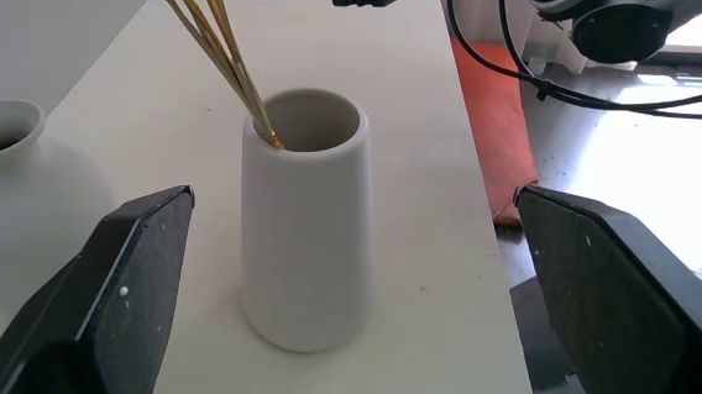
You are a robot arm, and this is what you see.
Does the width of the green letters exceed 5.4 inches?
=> I don't see any green letters in this image.
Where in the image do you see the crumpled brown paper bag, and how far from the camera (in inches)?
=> I can't tell, because I don't see any crumpled brown paper bag.
